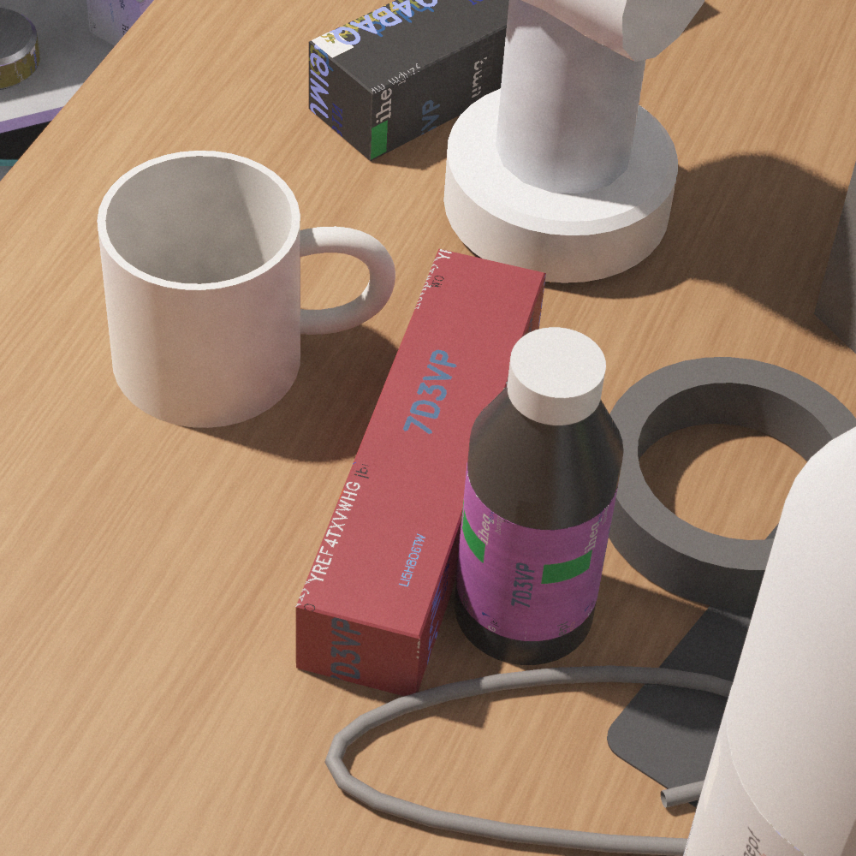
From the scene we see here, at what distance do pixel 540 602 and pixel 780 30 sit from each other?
0.39 m

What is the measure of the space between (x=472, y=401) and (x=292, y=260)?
84 millimetres

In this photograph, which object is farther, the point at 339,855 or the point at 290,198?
the point at 290,198

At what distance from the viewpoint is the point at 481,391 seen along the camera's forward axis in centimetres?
74.9

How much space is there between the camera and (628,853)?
66.6cm

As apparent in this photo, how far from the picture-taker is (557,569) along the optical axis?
0.68 m

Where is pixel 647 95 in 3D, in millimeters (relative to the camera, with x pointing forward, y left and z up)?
(924, -100, 152)

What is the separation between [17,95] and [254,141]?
1.01 meters

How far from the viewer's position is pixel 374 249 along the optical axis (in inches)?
30.09

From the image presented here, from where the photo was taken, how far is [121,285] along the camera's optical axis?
73.8cm

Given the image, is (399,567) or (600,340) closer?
(399,567)

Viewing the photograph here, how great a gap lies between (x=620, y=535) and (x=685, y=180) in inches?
8.29

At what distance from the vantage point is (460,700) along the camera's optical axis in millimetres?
706

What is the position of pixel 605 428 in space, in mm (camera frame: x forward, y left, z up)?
(650, -57, 0)

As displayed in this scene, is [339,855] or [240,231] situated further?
[240,231]

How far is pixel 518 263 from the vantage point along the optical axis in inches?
32.81

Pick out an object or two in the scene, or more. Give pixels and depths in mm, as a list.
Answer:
- mug [225, 324]: 741 mm

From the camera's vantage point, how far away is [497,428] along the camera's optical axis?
2.128 ft
